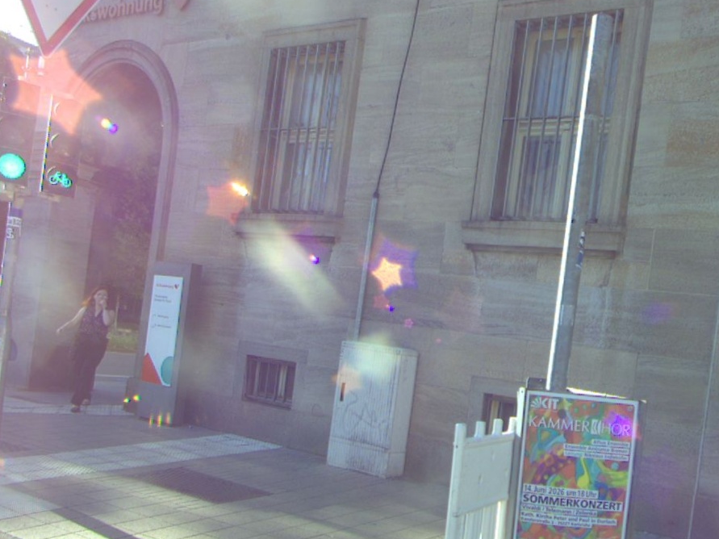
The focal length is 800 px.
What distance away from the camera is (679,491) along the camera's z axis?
637 cm

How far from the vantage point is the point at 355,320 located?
891cm

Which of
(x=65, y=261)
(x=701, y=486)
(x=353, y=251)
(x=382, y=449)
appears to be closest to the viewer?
(x=701, y=486)

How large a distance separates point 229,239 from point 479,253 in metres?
3.65

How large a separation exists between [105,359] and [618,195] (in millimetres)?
7197

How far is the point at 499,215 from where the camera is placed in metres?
8.02

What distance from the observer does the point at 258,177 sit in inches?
397

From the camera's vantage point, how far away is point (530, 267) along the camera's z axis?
7612mm

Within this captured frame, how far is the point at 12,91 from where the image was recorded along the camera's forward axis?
7.00 metres

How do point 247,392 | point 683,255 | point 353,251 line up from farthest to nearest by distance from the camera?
point 247,392
point 353,251
point 683,255

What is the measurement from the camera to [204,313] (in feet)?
34.3

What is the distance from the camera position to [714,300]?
6.46 metres

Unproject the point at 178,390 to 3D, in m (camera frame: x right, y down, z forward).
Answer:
(-2.17, 1.43, 9.99)

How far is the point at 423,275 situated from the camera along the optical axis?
27.5 feet

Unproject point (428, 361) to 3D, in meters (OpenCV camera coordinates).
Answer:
(0.71, 0.92, 8.20)

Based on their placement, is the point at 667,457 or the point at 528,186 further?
the point at 528,186

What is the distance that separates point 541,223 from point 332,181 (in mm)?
2746

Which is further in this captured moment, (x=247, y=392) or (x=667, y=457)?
(x=247, y=392)

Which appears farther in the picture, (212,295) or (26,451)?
(212,295)

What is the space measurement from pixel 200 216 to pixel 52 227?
3.36m

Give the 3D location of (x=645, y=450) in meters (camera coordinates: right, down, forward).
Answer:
(1.49, 0.90, 3.92)

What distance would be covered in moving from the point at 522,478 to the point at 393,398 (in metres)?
4.09

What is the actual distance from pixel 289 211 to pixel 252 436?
8.52ft
